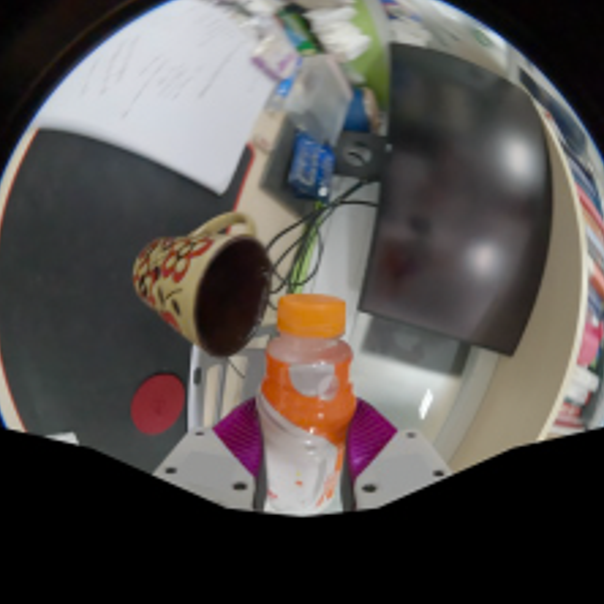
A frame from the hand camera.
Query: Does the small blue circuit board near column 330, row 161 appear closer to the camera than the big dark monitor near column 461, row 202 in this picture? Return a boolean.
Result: false
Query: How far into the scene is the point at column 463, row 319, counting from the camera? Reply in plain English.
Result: About 31.7 centimetres.
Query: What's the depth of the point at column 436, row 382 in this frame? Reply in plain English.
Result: I'd estimate 39.7 centimetres.
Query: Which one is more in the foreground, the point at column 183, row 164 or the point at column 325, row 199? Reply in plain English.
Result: Going with the point at column 183, row 164.
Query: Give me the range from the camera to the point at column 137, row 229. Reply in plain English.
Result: I'd say 15.9 centimetres.
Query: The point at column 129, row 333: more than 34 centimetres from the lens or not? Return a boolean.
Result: false
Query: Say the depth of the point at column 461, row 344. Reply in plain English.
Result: Roughly 38.1 centimetres.
